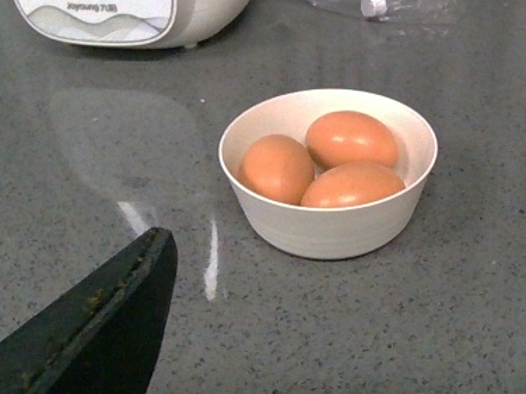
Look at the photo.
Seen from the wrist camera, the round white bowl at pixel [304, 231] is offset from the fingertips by 2.9 cm left.
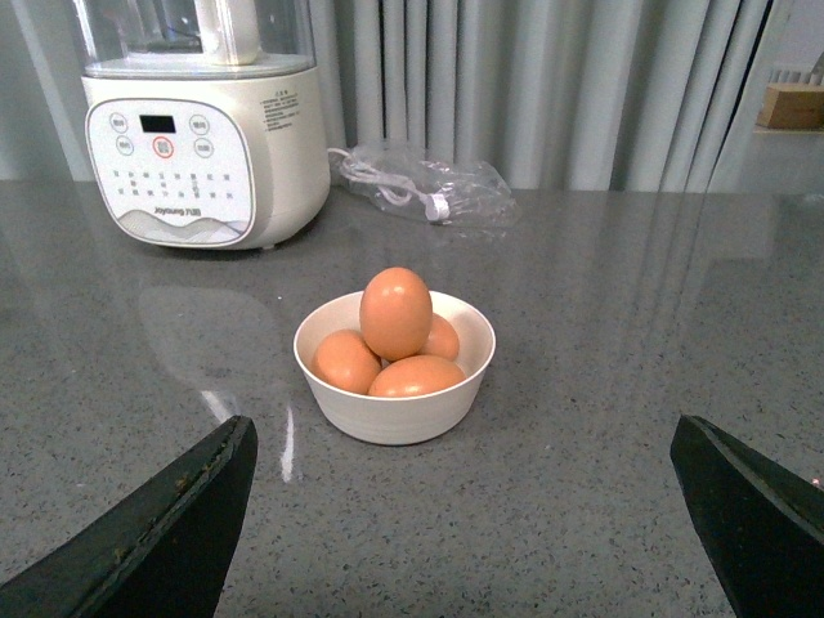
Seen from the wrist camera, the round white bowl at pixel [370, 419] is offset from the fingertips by 3.1 cm left.
